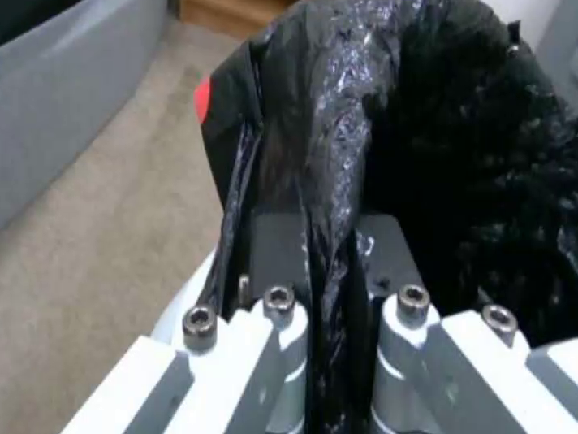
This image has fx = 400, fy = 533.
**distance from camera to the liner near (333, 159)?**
~11 cm

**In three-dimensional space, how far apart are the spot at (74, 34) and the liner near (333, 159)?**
~67 cm

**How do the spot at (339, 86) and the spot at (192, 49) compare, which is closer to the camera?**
the spot at (339, 86)

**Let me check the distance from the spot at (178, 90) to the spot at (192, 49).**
~18 cm

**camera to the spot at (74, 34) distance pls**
~63 cm

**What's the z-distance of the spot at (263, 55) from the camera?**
~15 cm

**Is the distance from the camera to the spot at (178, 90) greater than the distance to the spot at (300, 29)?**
yes

